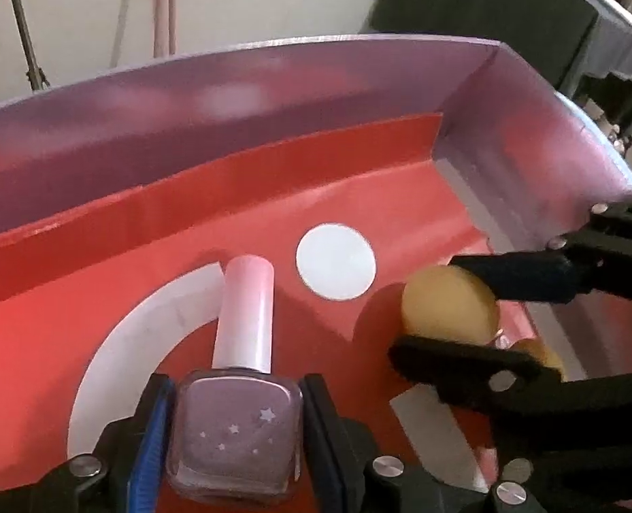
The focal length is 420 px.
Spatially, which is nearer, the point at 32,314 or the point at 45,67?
the point at 32,314

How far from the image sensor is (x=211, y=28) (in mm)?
1080

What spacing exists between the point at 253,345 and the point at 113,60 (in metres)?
1.180

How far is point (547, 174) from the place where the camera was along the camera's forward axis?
0.185 meters

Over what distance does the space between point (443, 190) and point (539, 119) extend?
0.063 meters

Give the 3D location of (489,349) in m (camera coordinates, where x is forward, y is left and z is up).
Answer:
(0.115, -0.052, -0.026)

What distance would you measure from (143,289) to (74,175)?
46 mm

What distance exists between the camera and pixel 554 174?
0.181m

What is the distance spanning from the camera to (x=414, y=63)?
0.161 meters

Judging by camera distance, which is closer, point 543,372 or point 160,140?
point 543,372

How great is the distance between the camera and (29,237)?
108 mm

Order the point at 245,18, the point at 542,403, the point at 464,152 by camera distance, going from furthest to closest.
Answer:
the point at 245,18 → the point at 464,152 → the point at 542,403

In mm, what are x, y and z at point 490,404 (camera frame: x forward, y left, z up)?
(101, -48, -38)

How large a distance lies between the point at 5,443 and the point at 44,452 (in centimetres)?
1.5

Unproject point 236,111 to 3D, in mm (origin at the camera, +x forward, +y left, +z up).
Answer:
(133, 25, 49)

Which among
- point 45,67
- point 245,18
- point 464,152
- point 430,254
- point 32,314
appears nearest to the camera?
point 32,314

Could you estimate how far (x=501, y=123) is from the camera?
197 millimetres

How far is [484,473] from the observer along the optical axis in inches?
5.34

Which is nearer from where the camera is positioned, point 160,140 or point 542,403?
point 542,403

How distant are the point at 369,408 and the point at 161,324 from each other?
0.253 feet

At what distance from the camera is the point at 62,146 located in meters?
0.103

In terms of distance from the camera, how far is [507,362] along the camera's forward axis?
0.107 metres

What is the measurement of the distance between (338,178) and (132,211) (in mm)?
88
